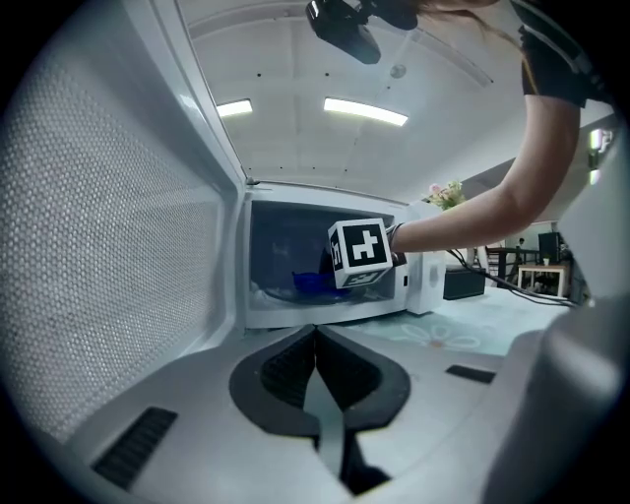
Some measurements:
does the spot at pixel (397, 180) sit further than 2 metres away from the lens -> yes
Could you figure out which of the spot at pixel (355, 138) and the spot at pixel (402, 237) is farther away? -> the spot at pixel (355, 138)
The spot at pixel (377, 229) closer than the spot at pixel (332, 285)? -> yes
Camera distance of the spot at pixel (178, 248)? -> 0.085 metres
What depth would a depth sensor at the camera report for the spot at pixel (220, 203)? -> 0.145 metres
